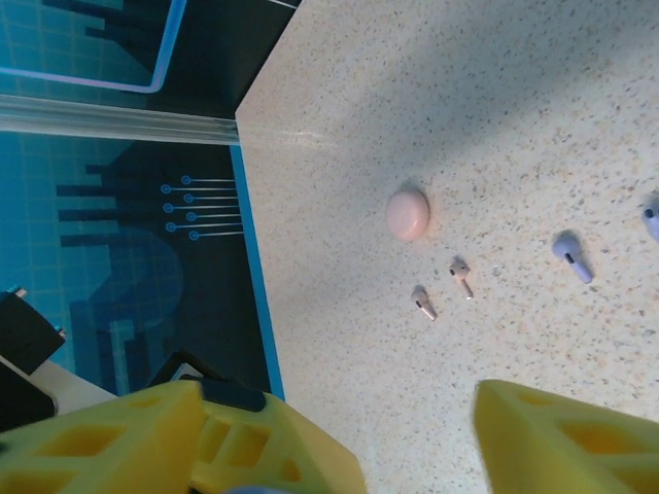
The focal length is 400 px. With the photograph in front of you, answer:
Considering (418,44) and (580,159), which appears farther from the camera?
(418,44)

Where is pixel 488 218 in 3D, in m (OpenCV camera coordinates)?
(0.128, -0.026, 0.327)

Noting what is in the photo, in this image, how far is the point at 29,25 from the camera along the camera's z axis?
0.513 m

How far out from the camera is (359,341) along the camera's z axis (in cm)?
48.6

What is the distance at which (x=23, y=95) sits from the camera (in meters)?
0.629

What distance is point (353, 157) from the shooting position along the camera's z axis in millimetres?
471

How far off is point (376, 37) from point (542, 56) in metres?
0.196

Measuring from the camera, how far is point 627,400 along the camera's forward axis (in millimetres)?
251

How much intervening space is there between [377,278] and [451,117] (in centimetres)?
18.6

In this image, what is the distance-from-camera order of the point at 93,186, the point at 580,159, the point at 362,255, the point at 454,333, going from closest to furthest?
the point at 580,159 < the point at 454,333 < the point at 362,255 < the point at 93,186

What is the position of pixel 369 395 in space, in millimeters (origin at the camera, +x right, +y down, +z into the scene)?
(45, 172, 477)

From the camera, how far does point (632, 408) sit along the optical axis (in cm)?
24.9

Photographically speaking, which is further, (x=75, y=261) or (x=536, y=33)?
(x=75, y=261)

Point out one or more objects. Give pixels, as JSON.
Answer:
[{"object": "purple earbud", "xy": [653, 216]}]

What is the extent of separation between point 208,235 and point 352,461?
710 millimetres

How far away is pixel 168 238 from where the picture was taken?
725 millimetres

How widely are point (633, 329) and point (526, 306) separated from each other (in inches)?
2.76

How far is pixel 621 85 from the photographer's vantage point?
9.57 inches
